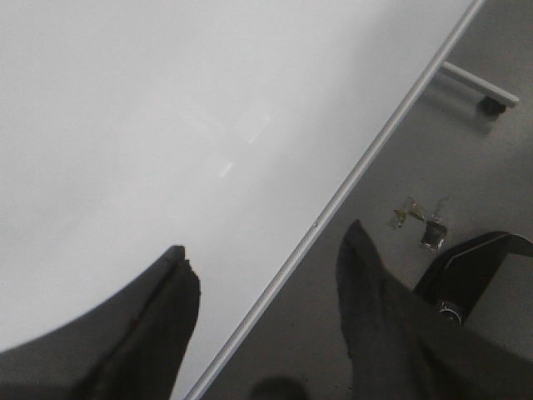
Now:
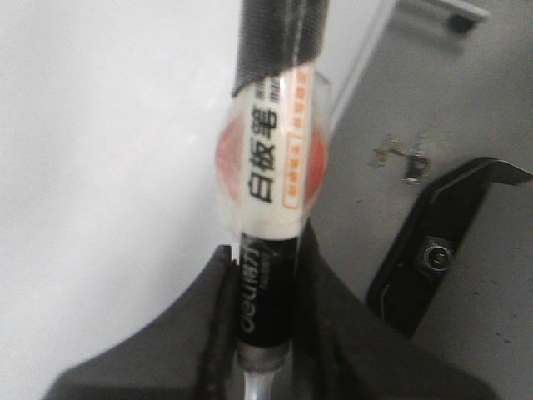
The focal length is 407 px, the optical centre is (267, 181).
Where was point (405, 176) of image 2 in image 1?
[422, 240]
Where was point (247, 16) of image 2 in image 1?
moved
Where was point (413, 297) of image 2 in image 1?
hidden
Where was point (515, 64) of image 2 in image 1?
out of view
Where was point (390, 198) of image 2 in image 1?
[404, 259]
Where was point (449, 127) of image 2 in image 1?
[469, 200]
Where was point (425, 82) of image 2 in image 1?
[449, 155]
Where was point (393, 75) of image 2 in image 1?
[420, 144]
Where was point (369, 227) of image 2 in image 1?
hidden
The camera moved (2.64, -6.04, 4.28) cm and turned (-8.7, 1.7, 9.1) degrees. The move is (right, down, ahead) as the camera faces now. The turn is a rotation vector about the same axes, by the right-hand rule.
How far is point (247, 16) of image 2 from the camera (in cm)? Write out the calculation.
Match in image 1: it moved, so can't triangulate
Depth by eye ~ 9.6 cm
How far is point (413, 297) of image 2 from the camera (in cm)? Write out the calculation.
Match in image 1: hidden, so can't triangulate
Depth by eye ~ 85.8 cm
